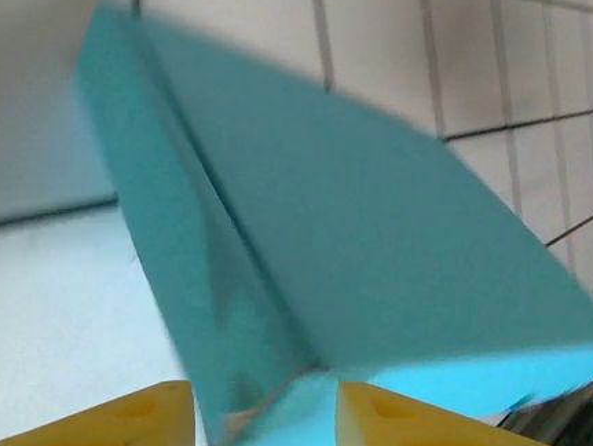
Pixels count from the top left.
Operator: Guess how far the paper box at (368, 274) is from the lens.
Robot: about 5.1 inches
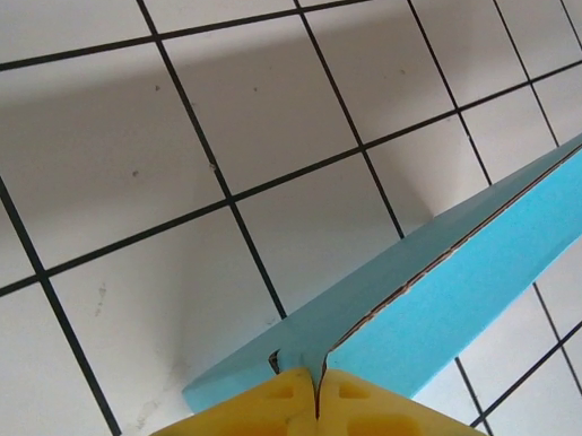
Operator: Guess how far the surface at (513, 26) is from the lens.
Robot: about 15.5 inches
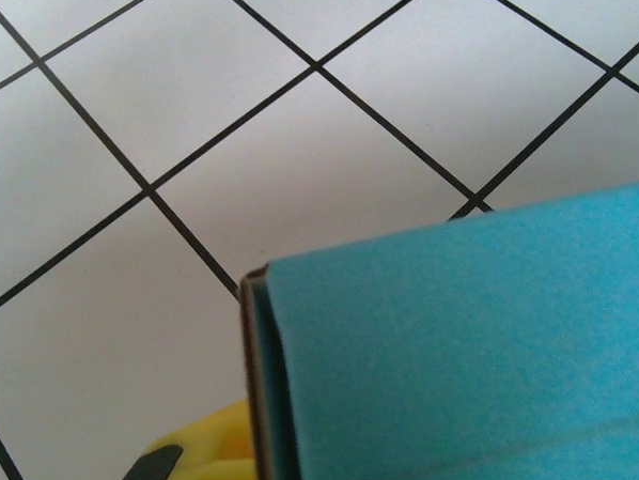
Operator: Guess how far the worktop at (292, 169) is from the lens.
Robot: about 7.4 inches
